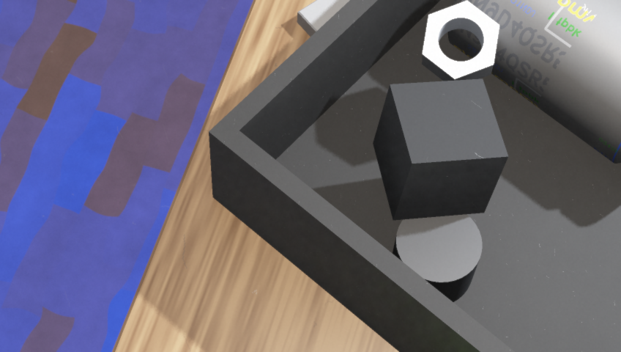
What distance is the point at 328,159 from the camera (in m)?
0.76

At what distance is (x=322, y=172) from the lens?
75.3 cm

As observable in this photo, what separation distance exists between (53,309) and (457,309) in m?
0.80

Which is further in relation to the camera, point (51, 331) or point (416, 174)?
point (51, 331)

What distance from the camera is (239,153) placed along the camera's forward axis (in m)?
0.68

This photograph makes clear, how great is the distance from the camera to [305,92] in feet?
2.38

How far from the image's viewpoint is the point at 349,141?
30.04 inches

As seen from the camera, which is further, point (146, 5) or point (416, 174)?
point (146, 5)

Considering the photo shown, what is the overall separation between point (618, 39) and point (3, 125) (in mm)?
904

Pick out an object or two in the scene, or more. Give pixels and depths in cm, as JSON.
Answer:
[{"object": "nut", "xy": [467, 22], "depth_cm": 72.1}, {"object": "cylinder", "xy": [441, 251], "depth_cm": 69.5}]

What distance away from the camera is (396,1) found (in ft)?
2.45

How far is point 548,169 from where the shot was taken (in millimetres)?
760

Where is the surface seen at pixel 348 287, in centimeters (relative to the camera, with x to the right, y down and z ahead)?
(2.0, 5.8, 69.4)

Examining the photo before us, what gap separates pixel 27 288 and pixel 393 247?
741mm

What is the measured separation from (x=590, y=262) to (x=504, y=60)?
12.2 centimetres

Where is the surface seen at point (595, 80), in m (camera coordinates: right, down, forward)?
(0.153, -0.051, 0.709)

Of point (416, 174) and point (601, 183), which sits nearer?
point (416, 174)

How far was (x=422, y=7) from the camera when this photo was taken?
79.2 cm
